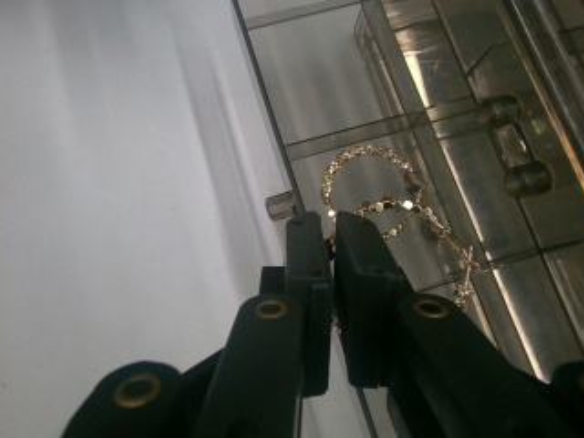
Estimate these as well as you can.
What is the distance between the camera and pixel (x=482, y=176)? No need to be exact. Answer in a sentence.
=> Along the camera's viewing axis, pixel (x=482, y=176) is 160 millimeters out.
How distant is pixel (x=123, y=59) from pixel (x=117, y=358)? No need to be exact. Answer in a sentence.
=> Measured in 3D, the distance from pixel (x=117, y=358) to pixel (x=123, y=59) is 161 millimeters.
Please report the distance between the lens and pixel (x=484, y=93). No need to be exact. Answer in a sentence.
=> Pixel (x=484, y=93) appears at a camera distance of 149 millimeters.
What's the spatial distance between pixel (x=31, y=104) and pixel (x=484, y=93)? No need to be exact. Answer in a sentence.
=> The estimated distance from pixel (x=484, y=93) to pixel (x=31, y=104) is 220 millimeters.
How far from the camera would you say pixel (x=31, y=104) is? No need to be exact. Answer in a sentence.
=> Judging by eye, pixel (x=31, y=104) is 208 millimeters from the camera.
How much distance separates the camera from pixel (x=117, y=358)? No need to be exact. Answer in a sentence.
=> Pixel (x=117, y=358) is at a depth of 181 millimeters.
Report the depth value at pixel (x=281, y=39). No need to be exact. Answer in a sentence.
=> Along the camera's viewing axis, pixel (x=281, y=39) is 237 millimeters out.
